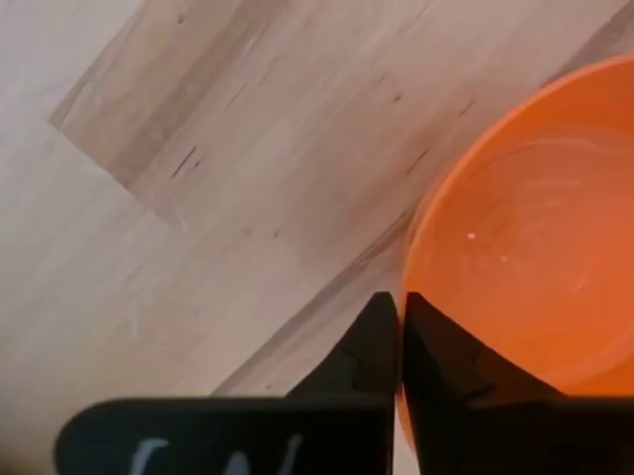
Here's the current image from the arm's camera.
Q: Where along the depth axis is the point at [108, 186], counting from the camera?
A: Looks like 12.7 cm.
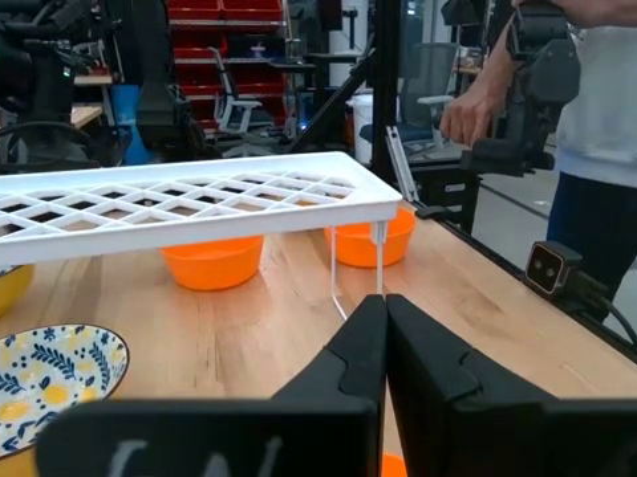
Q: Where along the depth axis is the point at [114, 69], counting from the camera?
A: Looks like 378.5 cm.
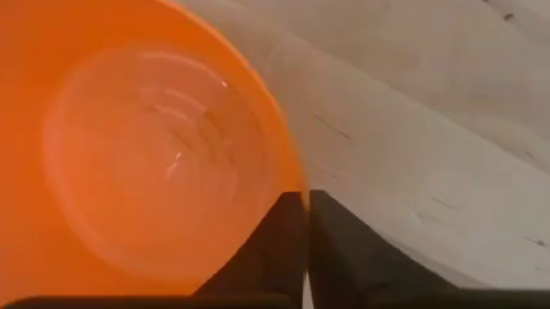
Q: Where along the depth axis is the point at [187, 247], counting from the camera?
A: Looks like 15.4 cm.
